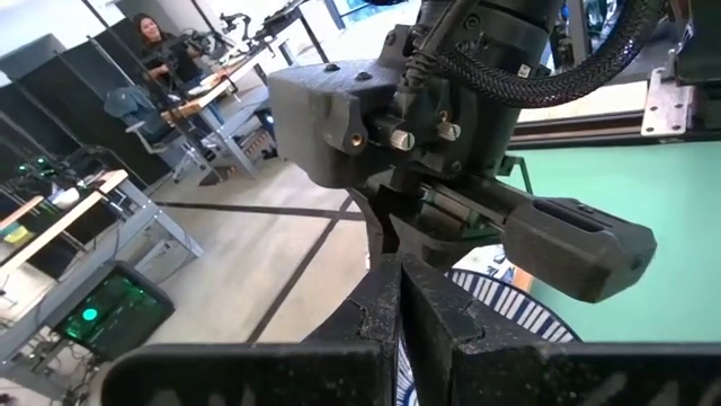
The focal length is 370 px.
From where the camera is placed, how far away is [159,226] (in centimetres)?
296.0

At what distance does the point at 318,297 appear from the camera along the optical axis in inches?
76.87

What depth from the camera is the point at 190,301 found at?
254.3cm

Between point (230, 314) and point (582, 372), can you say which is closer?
point (582, 372)

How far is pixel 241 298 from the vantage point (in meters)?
2.279

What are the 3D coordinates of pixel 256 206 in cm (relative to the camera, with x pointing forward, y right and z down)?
(322.0, -95.0, 0.2)

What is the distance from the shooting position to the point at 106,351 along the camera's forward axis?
7.679 ft

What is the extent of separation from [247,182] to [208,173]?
45.79 inches

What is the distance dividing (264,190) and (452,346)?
3502mm

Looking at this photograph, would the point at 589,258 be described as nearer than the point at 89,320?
Yes

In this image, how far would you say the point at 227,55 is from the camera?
4038mm

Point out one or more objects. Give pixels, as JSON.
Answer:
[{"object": "seated person", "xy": [158, 45]}]

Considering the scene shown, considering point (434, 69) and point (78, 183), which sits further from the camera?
point (78, 183)

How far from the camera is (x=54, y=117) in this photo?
395.1cm

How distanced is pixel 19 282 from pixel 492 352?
3323mm

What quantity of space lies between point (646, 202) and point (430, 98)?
50.8cm

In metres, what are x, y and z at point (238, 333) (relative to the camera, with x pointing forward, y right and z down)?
(2.049, -0.709, 0.713)

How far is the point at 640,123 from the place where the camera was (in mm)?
582
